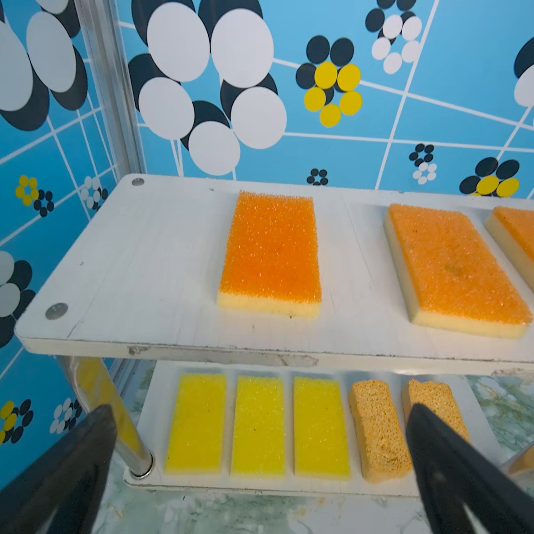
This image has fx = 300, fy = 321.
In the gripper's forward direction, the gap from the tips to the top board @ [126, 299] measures 0.11 meters.
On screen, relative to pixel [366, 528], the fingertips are higher.
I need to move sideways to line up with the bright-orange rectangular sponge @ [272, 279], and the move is 0.01 meters right.
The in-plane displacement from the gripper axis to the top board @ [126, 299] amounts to 0.09 meters left and 0.03 meters down.
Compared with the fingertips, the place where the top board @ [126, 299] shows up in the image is higher.
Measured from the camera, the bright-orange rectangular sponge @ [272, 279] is 0.20 meters away.
